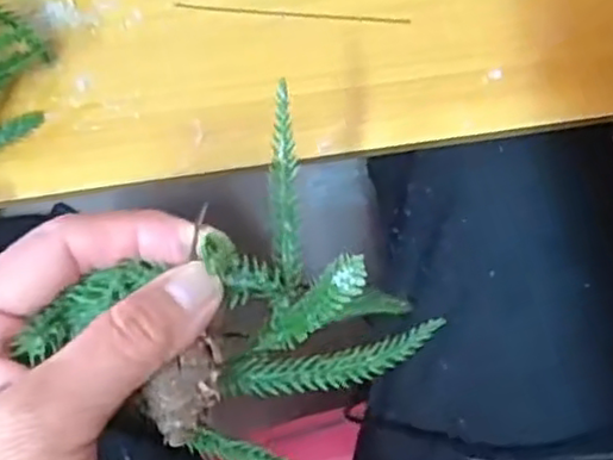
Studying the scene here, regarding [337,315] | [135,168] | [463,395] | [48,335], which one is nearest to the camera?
[48,335]

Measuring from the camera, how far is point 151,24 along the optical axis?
325 mm

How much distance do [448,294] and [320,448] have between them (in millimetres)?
193

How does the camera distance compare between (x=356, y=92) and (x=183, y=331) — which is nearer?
(x=183, y=331)

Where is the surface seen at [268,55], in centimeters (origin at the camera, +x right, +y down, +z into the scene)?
(-1.6, -7.4, 32.2)

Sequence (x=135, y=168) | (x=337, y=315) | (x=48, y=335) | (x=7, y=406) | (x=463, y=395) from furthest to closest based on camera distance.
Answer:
(x=463, y=395), (x=135, y=168), (x=337, y=315), (x=48, y=335), (x=7, y=406)

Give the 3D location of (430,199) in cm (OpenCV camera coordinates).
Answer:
(5.9, -1.5, 36.7)

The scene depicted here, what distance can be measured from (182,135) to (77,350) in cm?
14.4

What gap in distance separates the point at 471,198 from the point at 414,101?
59 mm

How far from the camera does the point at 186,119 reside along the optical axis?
320 mm

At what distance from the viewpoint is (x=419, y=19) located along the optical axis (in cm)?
32.6

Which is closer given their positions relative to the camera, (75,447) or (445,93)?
(75,447)

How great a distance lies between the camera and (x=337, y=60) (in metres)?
0.323

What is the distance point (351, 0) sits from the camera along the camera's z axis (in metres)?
0.326

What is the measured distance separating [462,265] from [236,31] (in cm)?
14.9

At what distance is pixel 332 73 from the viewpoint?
32.2cm

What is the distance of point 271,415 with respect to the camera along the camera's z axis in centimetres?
68.9

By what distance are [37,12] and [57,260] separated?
0.159 meters

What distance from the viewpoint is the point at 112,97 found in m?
0.322

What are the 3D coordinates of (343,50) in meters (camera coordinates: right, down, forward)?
(0.016, -0.076, 0.324)

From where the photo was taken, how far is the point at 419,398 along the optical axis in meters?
0.398

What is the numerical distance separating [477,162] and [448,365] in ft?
0.336

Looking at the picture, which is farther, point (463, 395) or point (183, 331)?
point (463, 395)
